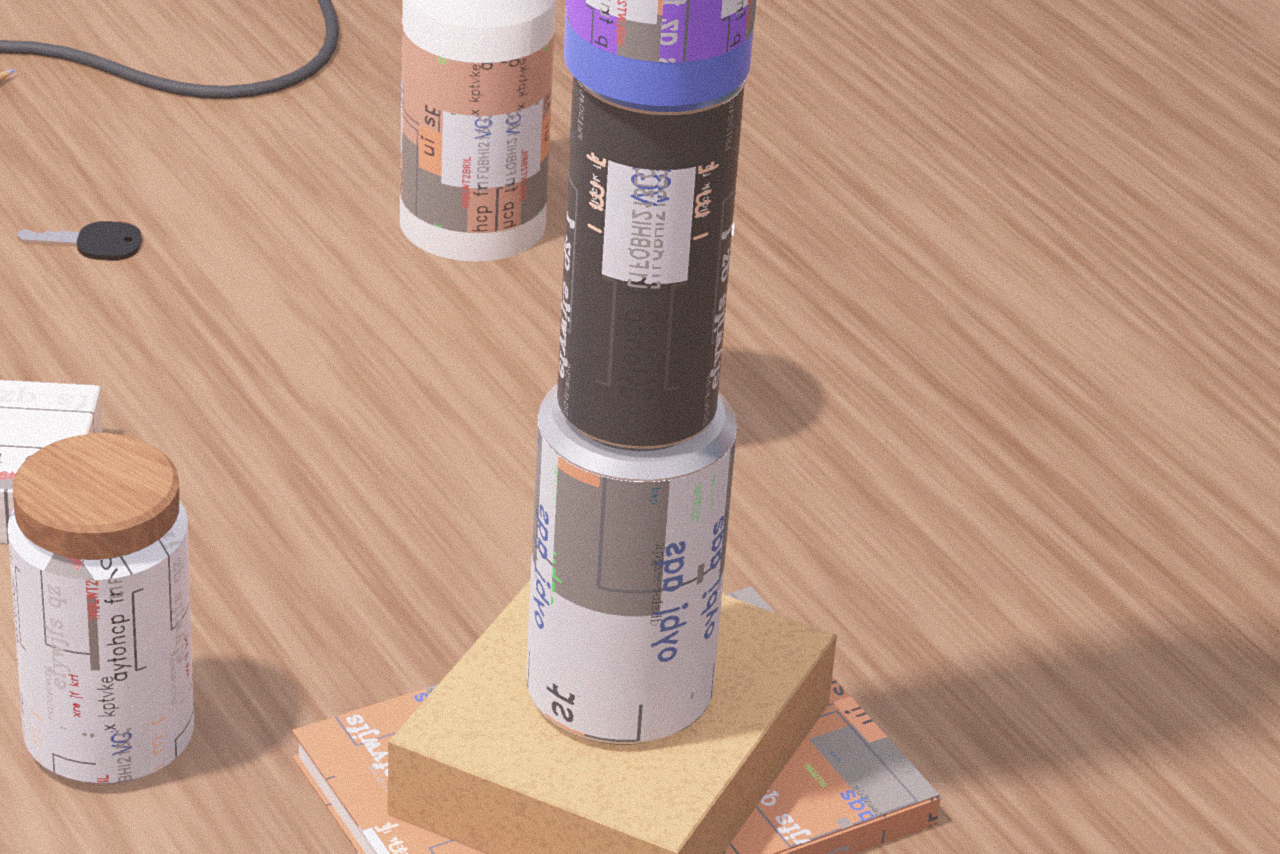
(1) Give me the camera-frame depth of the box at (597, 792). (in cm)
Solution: 111.2 centimetres
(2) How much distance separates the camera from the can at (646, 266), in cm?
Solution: 101.8 centimetres
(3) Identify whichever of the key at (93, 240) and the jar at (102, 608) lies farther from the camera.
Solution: the key
